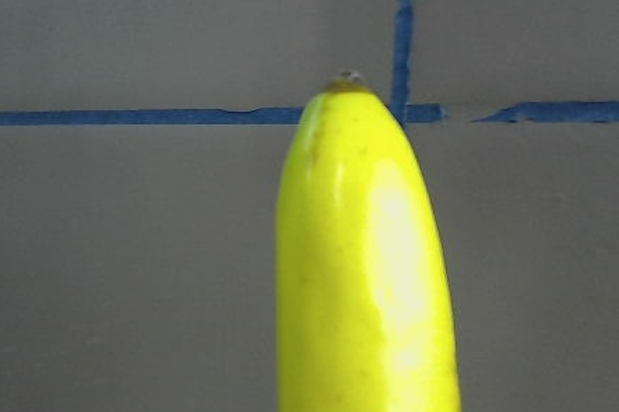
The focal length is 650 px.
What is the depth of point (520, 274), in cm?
30.7
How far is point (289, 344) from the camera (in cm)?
12.2
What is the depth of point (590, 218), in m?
0.297
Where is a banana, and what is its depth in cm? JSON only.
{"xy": [369, 400], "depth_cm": 11.2}
